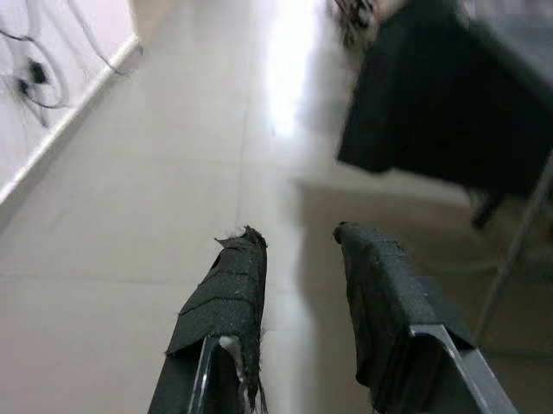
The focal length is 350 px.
Checking: how far is point <19, 207> from my camera right now?
Roughly 38.6 inches.
Does point <399, 279> appear closer to the camera than point <46, 133> in this picture?
yes
Tell me which of point <28, 44> and point <404, 274> sits nearer to the lens.
point <404, 274>
camera to point <299, 313> distance pls
The camera is 34.7 inches from point <299, 313>.
Guess how far point <4, 85> is from the lens.
It's about 35.0 inches away.
what's the real distance point <299, 313> to point <46, 133>
The distance is about 36.6 inches.
